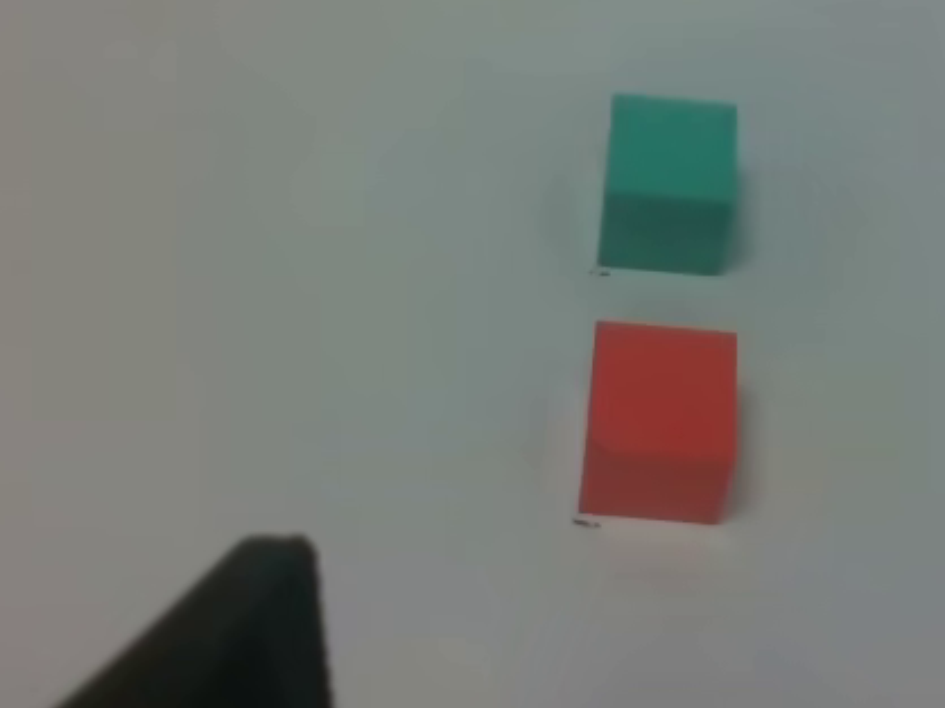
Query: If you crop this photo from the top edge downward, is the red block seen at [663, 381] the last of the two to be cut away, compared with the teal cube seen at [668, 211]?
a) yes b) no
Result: a) yes
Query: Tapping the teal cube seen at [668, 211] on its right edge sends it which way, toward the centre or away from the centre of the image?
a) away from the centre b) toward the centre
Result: b) toward the centre
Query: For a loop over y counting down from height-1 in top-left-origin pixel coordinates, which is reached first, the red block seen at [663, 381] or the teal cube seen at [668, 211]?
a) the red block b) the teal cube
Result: a) the red block
